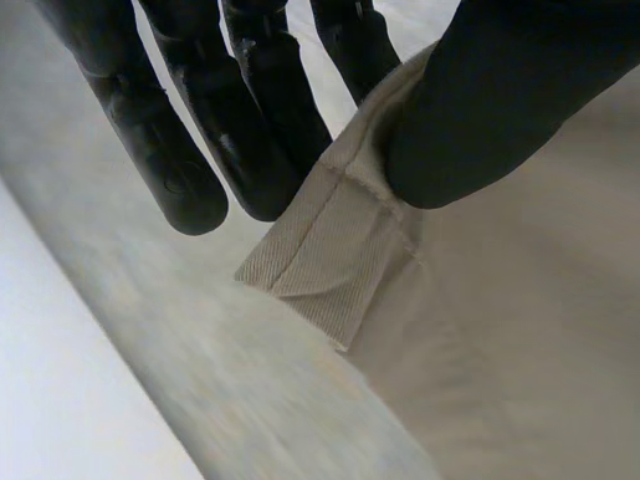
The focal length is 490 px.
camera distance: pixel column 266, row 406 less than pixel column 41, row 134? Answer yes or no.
Yes.
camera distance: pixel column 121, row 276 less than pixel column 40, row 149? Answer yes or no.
Yes.
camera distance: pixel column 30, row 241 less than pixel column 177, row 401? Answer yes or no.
No.
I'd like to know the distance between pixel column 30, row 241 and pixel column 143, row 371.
About 328 millimeters.
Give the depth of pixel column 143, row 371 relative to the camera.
About 756 millimeters.
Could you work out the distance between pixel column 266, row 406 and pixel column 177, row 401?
About 147 millimeters.
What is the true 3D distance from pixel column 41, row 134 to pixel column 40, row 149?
About 33 millimeters.
